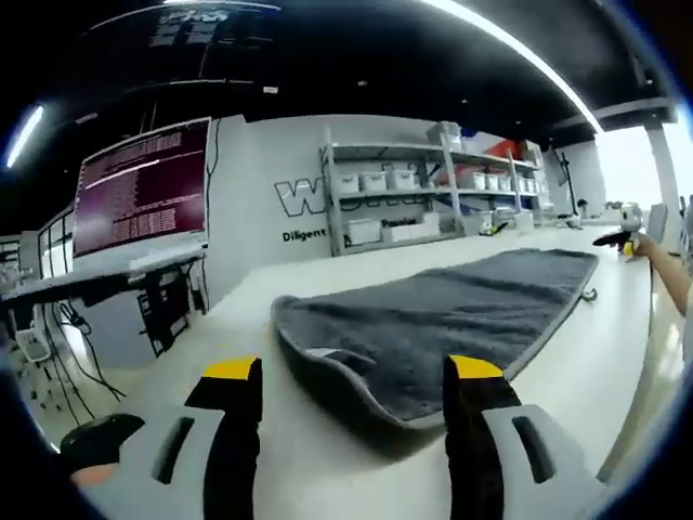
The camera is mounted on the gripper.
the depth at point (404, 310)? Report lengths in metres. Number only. 0.28
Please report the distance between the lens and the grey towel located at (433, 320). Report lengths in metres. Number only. 0.24
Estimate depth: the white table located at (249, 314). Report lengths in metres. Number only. 0.37
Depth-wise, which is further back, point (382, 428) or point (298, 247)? point (298, 247)
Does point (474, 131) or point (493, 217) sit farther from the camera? point (474, 131)
